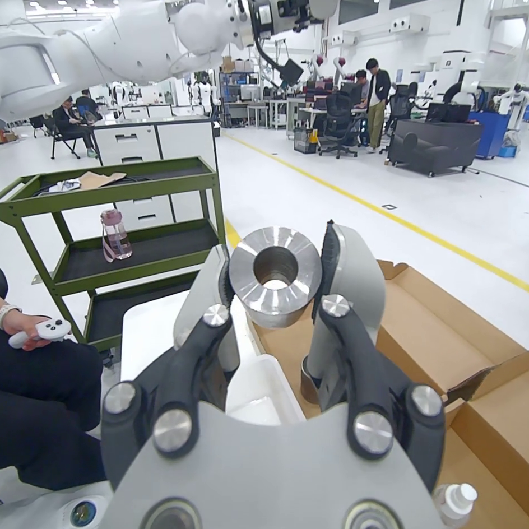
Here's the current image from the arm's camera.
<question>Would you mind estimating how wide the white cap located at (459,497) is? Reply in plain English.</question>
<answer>2.5 cm or so.</answer>
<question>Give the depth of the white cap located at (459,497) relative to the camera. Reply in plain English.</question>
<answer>That's 22.3 cm.</answer>
